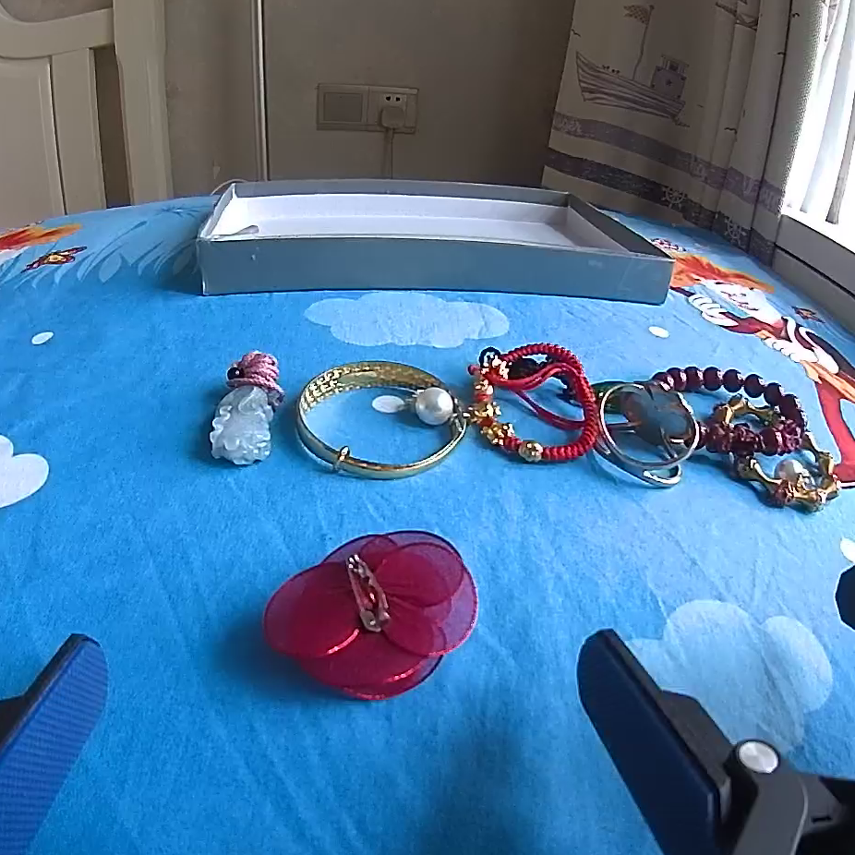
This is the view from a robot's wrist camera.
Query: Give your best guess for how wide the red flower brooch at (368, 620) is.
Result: Roughly 4.4 centimetres
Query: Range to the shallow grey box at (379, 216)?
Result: Roughly 42.5 centimetres
